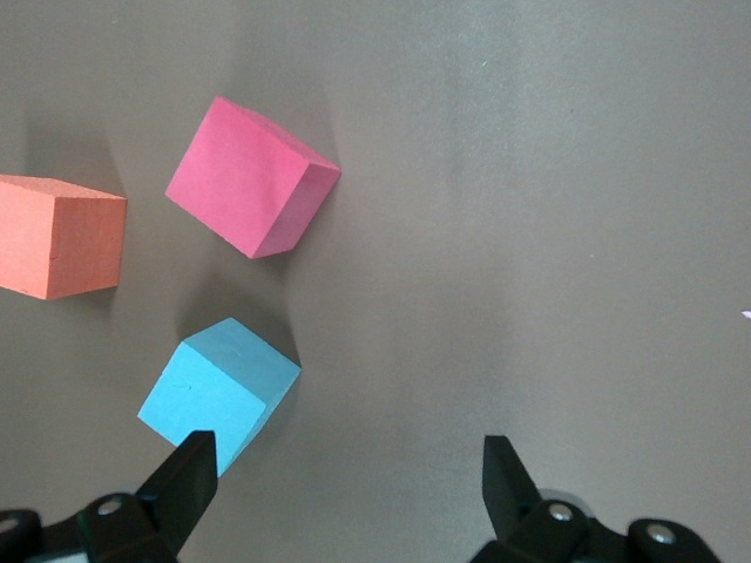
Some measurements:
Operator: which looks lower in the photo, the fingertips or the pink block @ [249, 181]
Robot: the fingertips
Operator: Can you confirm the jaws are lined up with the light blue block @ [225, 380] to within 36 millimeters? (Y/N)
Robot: N
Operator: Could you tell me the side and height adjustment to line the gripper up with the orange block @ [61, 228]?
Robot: 175 millimeters left / 87 millimeters up
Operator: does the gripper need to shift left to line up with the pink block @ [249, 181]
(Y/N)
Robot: Y
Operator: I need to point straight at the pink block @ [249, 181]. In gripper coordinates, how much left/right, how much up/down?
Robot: 56 millimeters left / 110 millimeters up
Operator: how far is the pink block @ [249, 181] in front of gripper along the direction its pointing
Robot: 77 millimeters
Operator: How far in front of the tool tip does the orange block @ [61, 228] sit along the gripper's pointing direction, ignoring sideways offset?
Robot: 106 millimeters
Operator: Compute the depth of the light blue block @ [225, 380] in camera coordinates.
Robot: 254 millimeters
